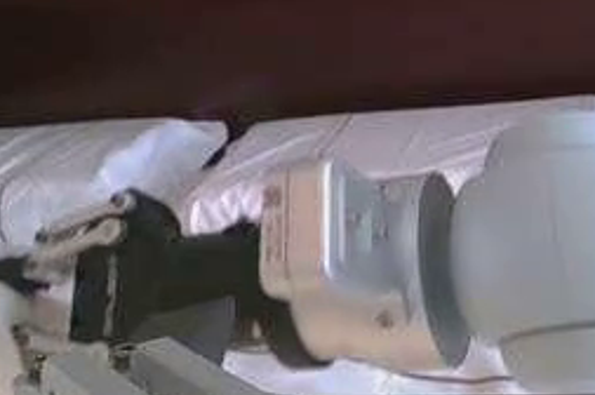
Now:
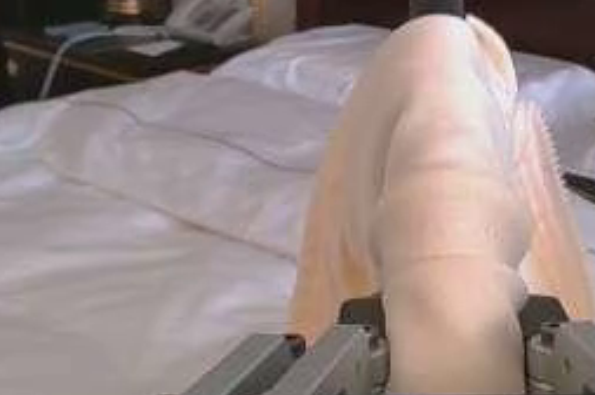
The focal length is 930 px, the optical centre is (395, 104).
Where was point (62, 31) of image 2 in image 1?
out of view
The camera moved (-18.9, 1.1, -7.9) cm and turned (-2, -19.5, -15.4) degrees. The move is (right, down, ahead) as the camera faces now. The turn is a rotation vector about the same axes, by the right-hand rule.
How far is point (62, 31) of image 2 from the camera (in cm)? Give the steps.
In image 1: out of view, so can't triangulate
Depth by eye ≈ 243.8 cm
